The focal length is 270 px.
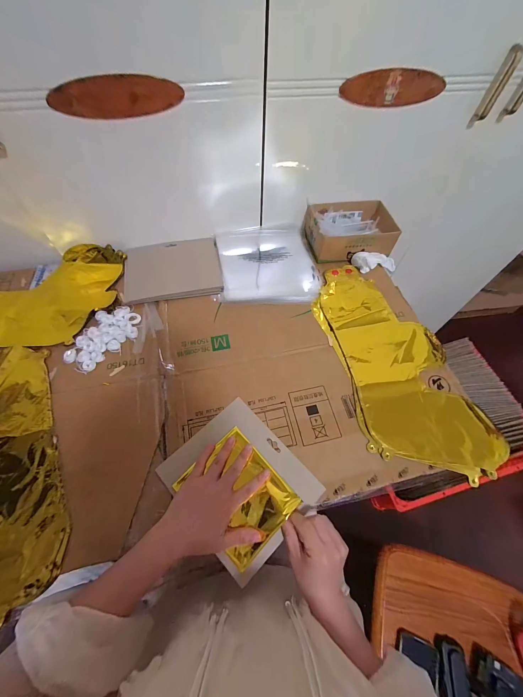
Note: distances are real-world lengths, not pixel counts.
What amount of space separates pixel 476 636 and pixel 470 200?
1335mm

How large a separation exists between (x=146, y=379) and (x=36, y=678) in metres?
0.330

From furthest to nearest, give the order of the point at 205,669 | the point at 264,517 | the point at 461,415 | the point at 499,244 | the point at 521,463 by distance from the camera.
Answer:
the point at 499,244 → the point at 521,463 → the point at 461,415 → the point at 264,517 → the point at 205,669

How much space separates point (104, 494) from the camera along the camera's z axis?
0.374m

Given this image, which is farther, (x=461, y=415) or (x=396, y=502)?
(x=396, y=502)

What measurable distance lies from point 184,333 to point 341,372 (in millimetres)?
303

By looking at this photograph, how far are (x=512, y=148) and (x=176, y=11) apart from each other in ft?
3.493

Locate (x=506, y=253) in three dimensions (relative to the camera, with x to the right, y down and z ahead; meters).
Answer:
(0.940, -0.363, 1.031)

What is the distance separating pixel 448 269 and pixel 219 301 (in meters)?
1.191

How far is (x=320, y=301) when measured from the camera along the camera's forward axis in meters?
0.565

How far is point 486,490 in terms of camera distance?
1.236 meters

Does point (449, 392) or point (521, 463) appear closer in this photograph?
point (449, 392)

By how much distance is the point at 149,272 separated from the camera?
681 mm

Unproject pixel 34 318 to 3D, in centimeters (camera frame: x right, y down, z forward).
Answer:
(-43.6, -5.8, 51.6)

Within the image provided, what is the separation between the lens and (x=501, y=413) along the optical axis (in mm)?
710

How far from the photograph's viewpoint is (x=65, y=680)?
9.97 inches

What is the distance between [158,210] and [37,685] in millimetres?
714

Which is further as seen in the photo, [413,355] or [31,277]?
[31,277]

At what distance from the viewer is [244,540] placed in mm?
347

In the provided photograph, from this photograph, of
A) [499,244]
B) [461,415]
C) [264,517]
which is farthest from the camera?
[499,244]

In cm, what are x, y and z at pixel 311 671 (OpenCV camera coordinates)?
(4.3, 27.7, 23.1)

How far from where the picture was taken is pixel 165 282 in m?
0.712

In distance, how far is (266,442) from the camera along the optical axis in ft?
1.375
